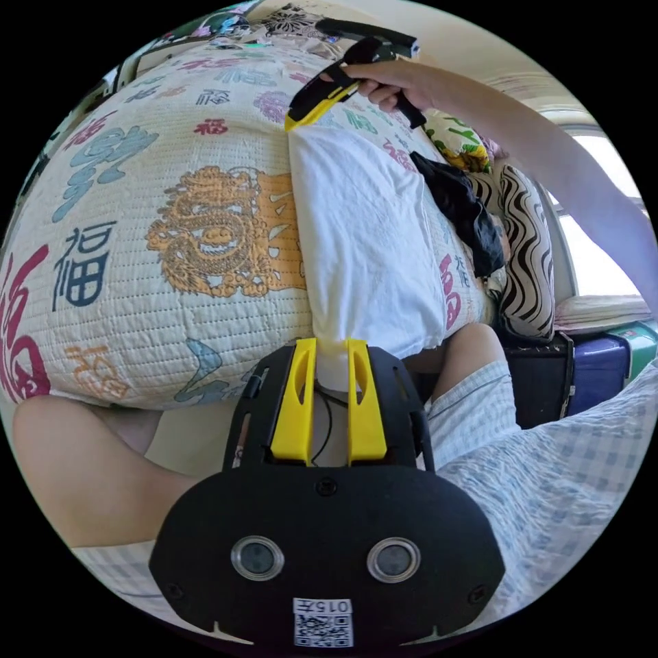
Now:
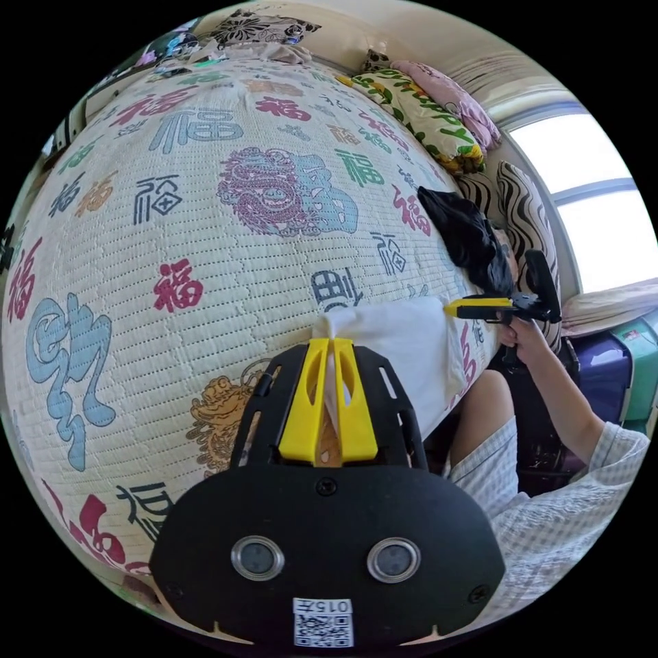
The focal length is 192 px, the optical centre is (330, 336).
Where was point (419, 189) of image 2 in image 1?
[413, 152]
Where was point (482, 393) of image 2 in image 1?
[470, 335]
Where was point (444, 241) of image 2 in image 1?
[430, 190]
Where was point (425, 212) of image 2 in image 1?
[415, 166]
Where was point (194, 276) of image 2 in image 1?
[227, 126]
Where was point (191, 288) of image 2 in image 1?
[223, 129]
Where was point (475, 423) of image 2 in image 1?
[461, 362]
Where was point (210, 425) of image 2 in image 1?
[192, 188]
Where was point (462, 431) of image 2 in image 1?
[447, 372]
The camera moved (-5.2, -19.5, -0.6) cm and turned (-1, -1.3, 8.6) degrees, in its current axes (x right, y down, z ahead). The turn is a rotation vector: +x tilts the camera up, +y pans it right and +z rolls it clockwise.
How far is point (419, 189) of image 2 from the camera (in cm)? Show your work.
Same point in image 1: (413, 152)
Lens distortion: too large to triangulate
Depth ~ 34.2 cm
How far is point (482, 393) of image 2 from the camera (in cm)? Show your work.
Same point in image 1: (470, 335)
Lens distortion: too large to triangulate
Depth ~ 37.7 cm
